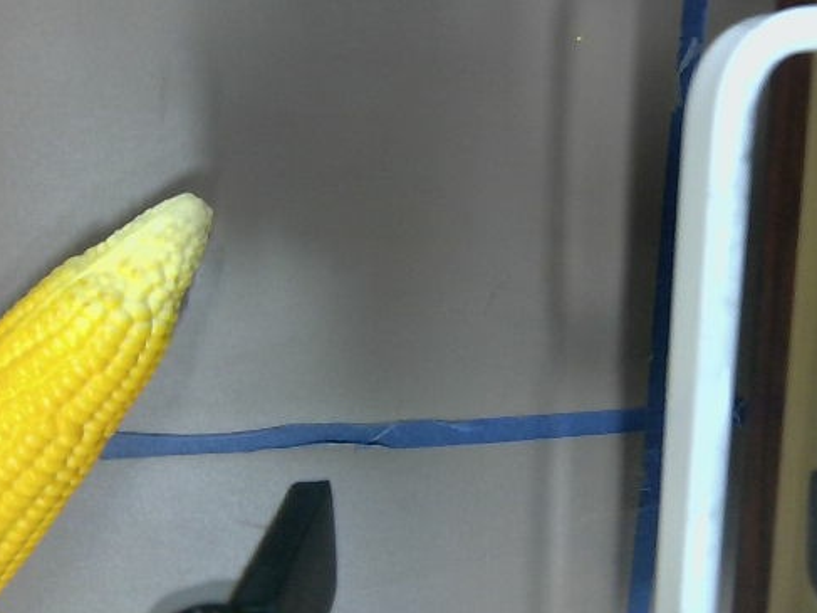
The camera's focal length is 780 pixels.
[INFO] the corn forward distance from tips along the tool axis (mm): 54
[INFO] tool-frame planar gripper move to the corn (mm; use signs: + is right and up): [-135, +9]
